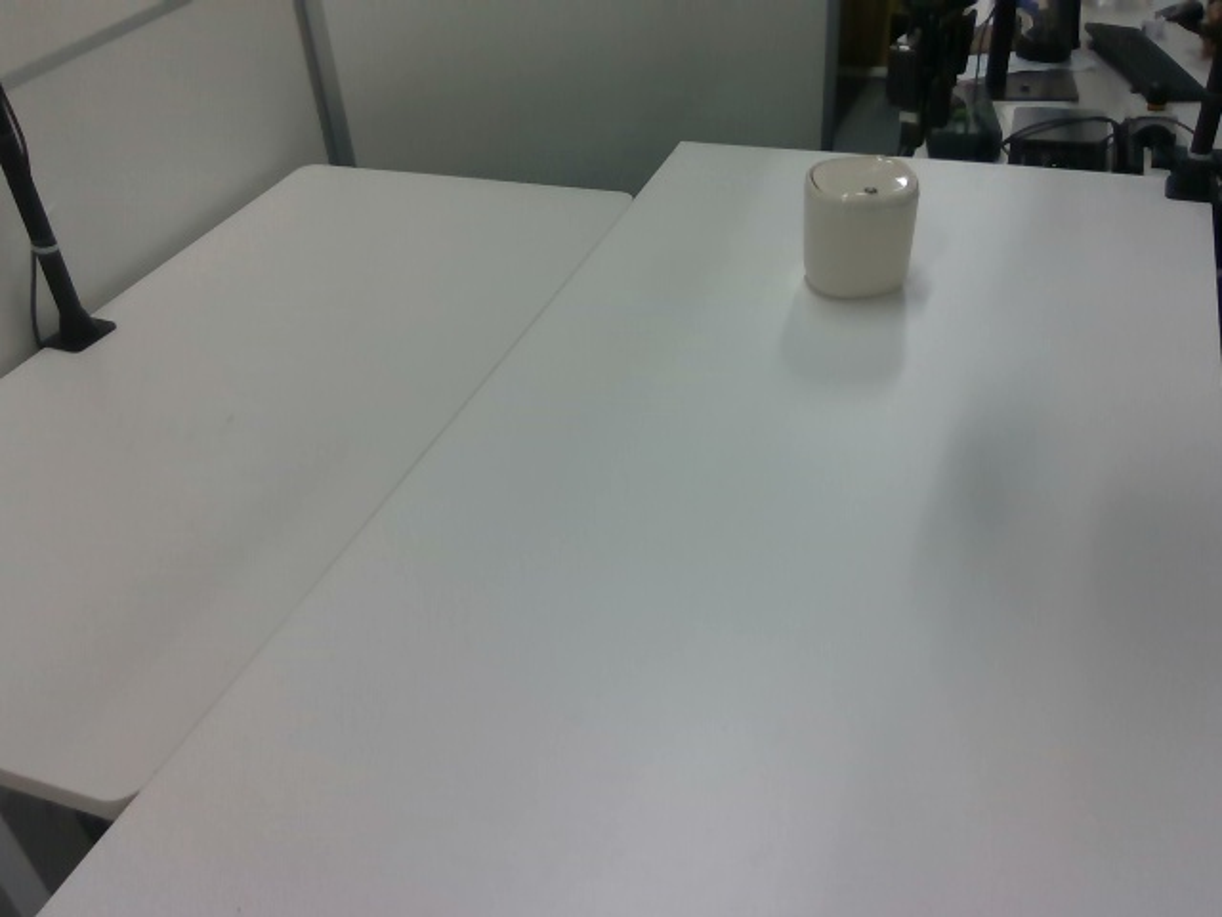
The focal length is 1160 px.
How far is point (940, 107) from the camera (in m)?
1.118
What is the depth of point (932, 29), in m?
1.021
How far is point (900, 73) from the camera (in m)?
1.022
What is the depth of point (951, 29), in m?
1.051
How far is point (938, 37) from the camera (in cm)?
103.6
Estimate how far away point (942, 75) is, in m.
1.105
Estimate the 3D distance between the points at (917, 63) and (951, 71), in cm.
9.2
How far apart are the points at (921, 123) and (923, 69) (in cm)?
4.7
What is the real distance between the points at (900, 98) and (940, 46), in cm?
5.4
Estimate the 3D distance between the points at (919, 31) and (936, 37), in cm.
2.2
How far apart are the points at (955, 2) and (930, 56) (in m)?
0.050
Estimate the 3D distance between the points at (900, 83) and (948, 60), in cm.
9.2
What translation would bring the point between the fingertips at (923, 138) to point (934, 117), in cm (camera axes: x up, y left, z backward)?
2.4, -1.5, -1.4
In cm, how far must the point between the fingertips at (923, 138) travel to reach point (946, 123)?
3.2
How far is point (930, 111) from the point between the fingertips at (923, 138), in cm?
3.4
